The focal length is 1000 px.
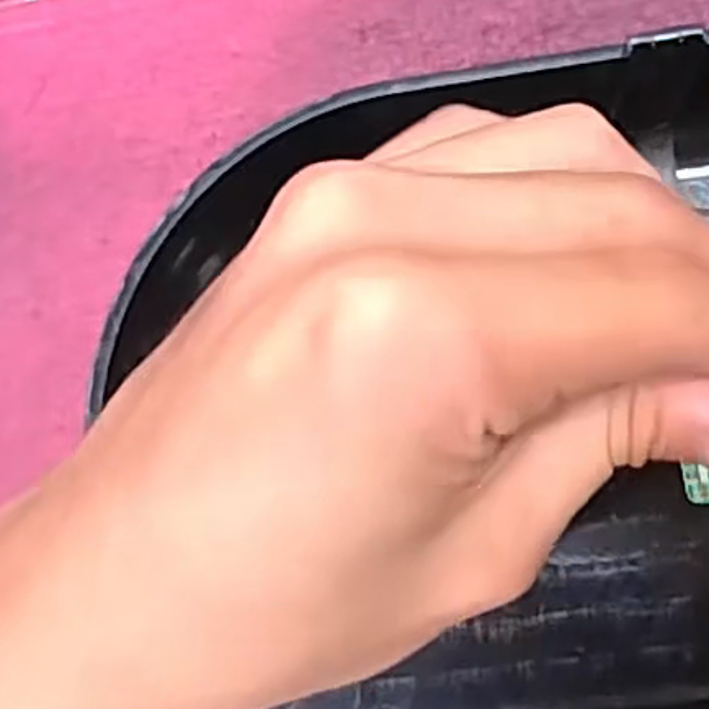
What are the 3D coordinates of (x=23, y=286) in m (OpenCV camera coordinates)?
(-0.083, -0.018, 0.258)

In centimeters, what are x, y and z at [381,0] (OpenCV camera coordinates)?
(0.7, -9.3, 25.0)

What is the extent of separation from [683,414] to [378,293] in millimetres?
59

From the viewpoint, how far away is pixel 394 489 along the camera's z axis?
132 mm

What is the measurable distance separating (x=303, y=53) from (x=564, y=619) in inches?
5.90

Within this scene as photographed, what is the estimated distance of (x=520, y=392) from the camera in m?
0.128

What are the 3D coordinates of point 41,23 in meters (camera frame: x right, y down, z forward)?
(-0.082, -0.088, 0.261)

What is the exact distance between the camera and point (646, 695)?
225 mm

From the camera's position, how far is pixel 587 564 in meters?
0.227

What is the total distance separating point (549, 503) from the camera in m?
0.153

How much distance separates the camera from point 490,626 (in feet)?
0.746

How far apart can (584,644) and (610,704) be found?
0.044ft

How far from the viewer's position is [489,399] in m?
0.126

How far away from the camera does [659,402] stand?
15.1cm

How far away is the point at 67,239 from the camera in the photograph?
0.844 ft
